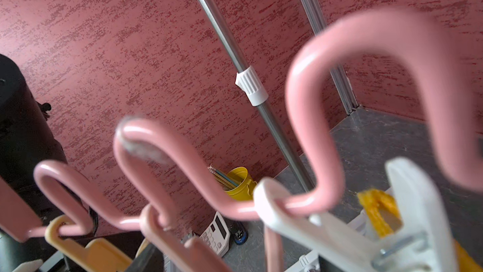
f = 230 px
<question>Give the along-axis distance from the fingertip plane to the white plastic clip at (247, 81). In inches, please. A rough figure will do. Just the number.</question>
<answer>10</answer>
